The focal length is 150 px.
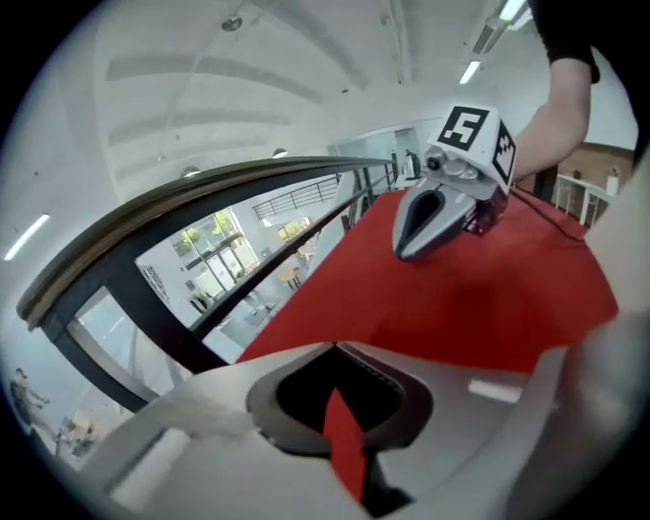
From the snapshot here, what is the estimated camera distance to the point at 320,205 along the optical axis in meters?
6.473

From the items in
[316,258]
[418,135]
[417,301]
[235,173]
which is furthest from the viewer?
[418,135]

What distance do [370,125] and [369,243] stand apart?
19.148ft

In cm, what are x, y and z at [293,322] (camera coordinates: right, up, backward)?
(-5.9, -9.0, -22.6)

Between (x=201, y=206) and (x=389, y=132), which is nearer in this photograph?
(x=201, y=206)

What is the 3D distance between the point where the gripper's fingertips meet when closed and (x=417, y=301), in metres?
0.137

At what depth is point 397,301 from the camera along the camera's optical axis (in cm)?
20.3

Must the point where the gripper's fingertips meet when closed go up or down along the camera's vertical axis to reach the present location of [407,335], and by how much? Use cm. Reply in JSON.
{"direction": "down", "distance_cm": 2.8}

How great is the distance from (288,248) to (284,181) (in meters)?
0.188

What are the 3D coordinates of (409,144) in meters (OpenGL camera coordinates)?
(3.215, 4.919, -4.932)

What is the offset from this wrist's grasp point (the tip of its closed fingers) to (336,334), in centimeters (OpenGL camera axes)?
(-0.1, -3.6, -7.6)

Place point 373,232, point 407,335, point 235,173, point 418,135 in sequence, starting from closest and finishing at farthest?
point 407,335, point 235,173, point 373,232, point 418,135

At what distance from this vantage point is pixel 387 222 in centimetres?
47.3

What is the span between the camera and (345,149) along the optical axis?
6006 millimetres

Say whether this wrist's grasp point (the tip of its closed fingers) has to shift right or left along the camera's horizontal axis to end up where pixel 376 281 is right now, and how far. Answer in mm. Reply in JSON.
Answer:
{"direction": "right", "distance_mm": 68}

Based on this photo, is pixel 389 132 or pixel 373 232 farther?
pixel 389 132

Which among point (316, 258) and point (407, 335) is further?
point (316, 258)

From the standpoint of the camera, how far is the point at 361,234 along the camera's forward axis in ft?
1.474

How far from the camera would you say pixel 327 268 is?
334 mm

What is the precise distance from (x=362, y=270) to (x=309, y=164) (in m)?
0.391

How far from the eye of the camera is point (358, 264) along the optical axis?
31.4 cm

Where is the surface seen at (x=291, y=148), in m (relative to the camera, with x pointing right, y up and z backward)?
(-1.574, 4.684, -5.237)

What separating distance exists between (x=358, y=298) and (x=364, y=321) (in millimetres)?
45

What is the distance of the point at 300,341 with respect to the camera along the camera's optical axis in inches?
7.47

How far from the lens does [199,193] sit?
19.3 cm

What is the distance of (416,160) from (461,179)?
1.302 m

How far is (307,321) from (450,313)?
0.640ft
